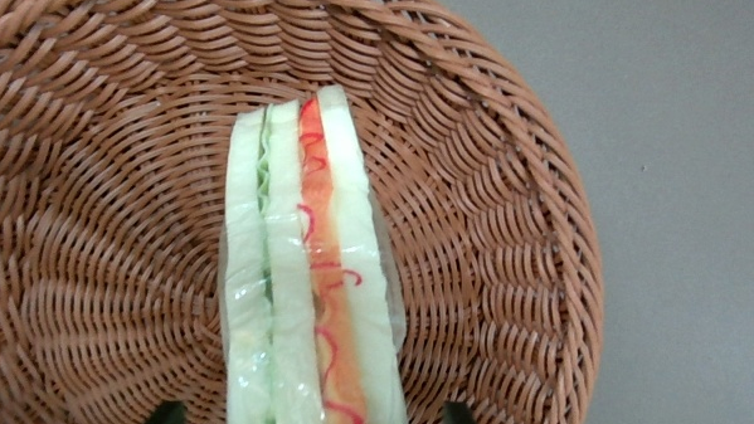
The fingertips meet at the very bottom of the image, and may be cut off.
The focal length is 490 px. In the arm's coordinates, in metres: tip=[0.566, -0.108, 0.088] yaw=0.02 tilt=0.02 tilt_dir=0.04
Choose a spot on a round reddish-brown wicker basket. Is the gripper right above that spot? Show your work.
Round reddish-brown wicker basket: pixel (76, 264)
Going straight down, the gripper lands at: (318, 414)
Error right in the image ≈ -0.116 m
Error up in the image ≈ 0.039 m
Image right, in the arm's axes = (cos(yaw), sin(yaw)) = (cos(0.02), sin(0.02)) = (1.000, 0.020)
Image up, in the arm's axes = (-sin(yaw), cos(yaw)) = (-0.020, 1.000)
Move = error right * image right + error up * image up = -0.116 * (1.000, 0.020) + 0.039 * (-0.020, 1.000) = (-0.117, 0.037) m
Goal = tip + move = (0.566, -0.108) + (-0.117, 0.037) = (0.449, -0.071) m
Distance to move = sqrt((-0.117)^2 + 0.037^2) = 0.123 m
Lined up (within 0.02 m)? 0.123 >= 0.02, so no
